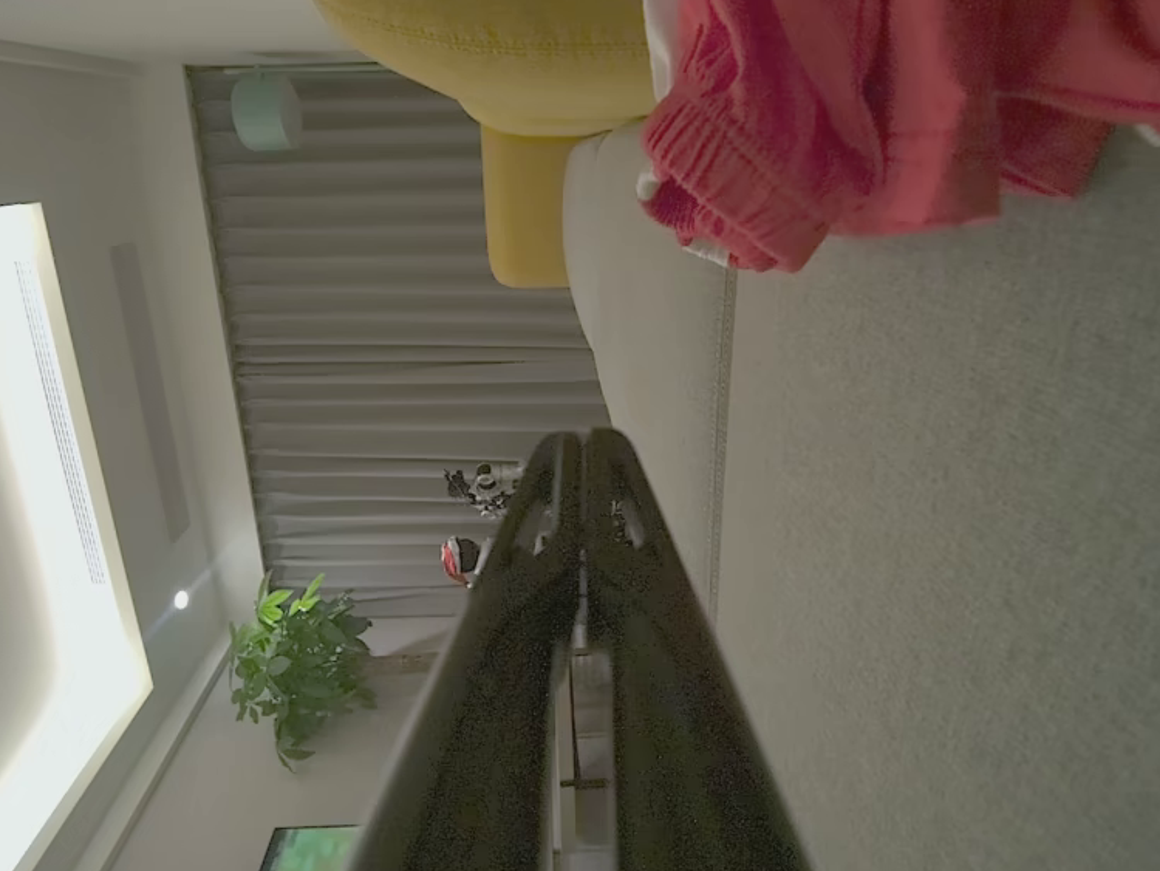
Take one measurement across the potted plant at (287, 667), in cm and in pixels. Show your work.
Physical span ≈ 66.3 cm
Opposite edges: (238, 707), (354, 615)
Apparent span = sqrt((354 - 238)^2 + (707 - 615)^2) = 148 px
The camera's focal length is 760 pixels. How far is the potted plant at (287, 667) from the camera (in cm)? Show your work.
Depth = focal length * physical span / apparent span = 760 * 66.3 / 148 = 340.5 cm
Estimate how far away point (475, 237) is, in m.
3.874
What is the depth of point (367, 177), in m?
3.774
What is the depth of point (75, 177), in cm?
316.9
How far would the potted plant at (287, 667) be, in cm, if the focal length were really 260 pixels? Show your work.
Depth = focal length * physical span / apparent span = 260 * 66.3 / 148 = 116.5 cm
